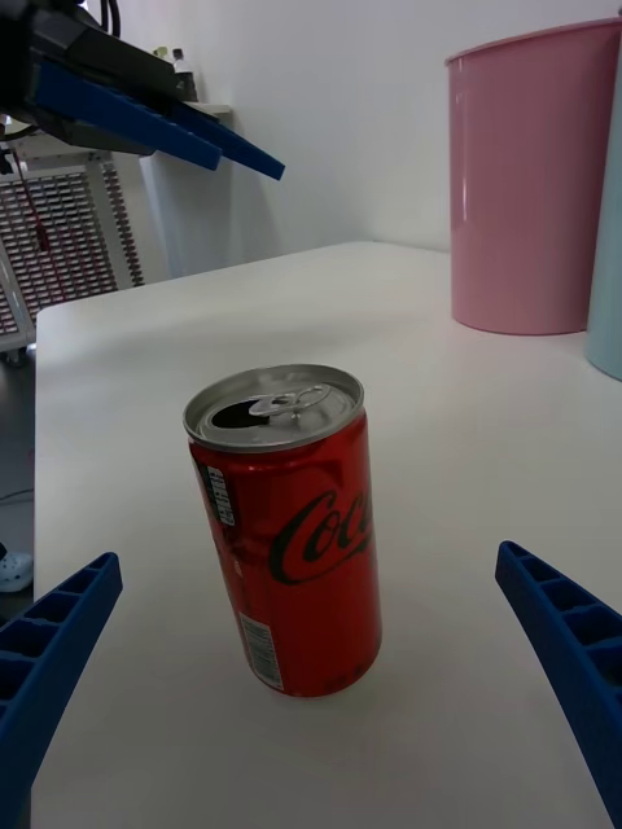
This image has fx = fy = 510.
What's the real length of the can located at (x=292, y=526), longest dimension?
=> roughly 11.0 centimeters
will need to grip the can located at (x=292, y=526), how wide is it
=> roughly 4.7 centimeters
